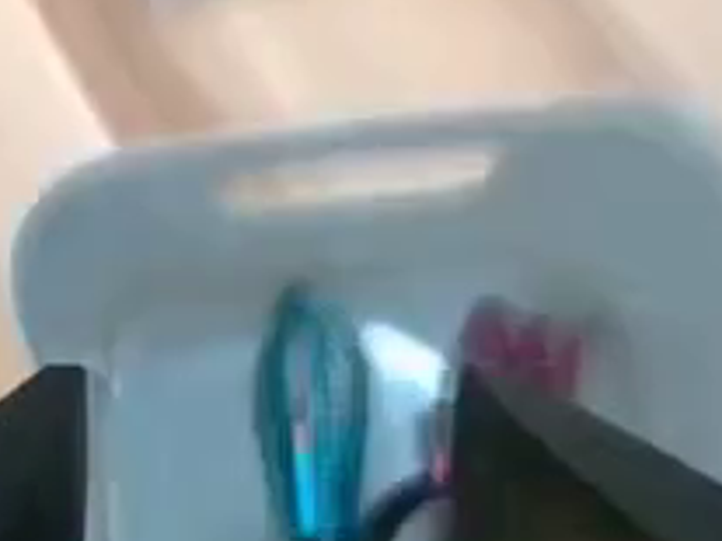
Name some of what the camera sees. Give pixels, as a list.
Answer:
- cables (322, 410)

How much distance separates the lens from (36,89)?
11.70 inches

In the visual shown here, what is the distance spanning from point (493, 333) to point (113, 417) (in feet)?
0.30

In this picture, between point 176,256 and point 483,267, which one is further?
point 483,267

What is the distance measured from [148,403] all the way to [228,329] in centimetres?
2.7

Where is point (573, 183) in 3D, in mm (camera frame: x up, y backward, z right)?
(18, -234, 41)

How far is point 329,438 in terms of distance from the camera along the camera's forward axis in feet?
0.86

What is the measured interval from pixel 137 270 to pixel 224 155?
0.129 feet

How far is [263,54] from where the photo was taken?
1.001 feet

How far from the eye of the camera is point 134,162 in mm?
210

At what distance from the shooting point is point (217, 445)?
27.0 cm

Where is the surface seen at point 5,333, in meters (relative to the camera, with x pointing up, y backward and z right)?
(-0.016, -0.278, -0.091)

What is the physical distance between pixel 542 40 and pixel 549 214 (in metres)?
0.08

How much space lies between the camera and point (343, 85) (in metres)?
0.30

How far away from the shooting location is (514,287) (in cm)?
26.9

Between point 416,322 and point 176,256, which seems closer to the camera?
point 176,256

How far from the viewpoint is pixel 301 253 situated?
0.25 meters

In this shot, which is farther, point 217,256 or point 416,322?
point 416,322
